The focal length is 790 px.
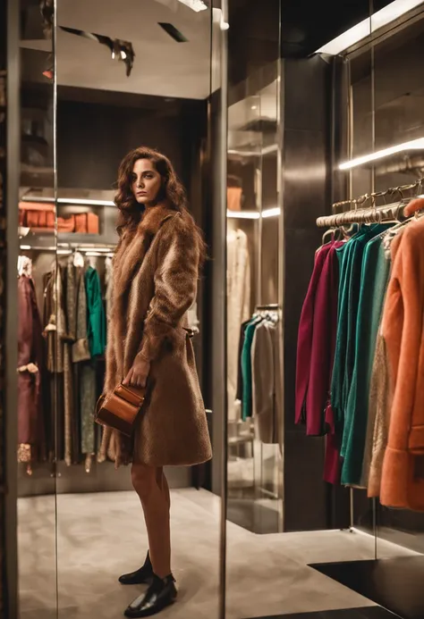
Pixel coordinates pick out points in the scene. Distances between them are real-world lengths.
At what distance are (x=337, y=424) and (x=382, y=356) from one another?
0.48 meters

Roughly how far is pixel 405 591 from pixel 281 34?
239 centimetres

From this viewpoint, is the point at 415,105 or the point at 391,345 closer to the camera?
the point at 391,345

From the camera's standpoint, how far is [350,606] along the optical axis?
9.66 ft

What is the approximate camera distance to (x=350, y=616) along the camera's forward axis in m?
2.86

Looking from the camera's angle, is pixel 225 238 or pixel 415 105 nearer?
pixel 225 238

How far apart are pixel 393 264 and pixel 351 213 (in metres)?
0.58

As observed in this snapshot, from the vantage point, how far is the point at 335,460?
3.00 meters

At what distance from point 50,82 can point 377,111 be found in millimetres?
1535

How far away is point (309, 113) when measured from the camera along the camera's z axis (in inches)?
140

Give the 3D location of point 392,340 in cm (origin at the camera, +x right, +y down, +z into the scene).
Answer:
(57, 10, 251)

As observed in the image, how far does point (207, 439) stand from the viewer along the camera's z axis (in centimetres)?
267

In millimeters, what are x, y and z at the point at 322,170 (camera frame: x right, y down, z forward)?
(499, -630, 3570)

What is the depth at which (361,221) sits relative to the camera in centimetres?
302

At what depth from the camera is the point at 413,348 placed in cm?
241

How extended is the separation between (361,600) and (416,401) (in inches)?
40.2

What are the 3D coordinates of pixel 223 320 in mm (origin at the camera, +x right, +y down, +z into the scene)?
(38, 36, 2686)

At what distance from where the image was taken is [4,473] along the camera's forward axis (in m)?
2.53

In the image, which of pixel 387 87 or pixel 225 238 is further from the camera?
pixel 387 87

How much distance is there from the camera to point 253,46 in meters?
3.12

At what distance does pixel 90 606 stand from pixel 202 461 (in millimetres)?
593
